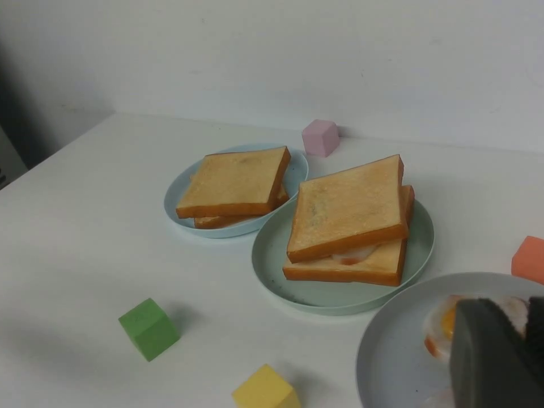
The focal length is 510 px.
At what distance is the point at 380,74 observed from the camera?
2.021 feet

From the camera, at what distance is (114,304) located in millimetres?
556

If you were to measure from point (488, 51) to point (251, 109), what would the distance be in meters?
0.361

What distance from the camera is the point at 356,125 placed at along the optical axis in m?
0.687

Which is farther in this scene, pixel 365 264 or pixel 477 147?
pixel 477 147

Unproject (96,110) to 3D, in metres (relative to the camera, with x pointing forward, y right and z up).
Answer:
(1.028, -0.340, 0.181)

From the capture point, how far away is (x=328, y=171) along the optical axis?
65.1 centimetres

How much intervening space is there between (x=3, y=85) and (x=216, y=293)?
0.900m

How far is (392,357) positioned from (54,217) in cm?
52.5

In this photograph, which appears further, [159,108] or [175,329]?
[159,108]

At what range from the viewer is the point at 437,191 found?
0.562 meters

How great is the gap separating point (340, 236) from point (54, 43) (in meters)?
0.732

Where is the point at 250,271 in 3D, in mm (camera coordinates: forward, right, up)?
(540, -23, -71)

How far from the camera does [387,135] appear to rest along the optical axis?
669mm

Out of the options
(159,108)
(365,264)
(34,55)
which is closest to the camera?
(365,264)

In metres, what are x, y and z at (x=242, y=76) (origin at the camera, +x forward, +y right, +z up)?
(0.746, -0.042, 0.184)

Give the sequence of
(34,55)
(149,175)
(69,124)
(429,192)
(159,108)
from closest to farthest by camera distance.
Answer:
(429,192), (149,175), (159,108), (34,55), (69,124)

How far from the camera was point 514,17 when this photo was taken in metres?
0.491

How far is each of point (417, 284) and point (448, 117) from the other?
0.253m

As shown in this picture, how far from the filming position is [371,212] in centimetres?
47.3

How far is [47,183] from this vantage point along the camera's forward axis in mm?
825

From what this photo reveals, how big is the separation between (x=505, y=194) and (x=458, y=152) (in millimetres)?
97
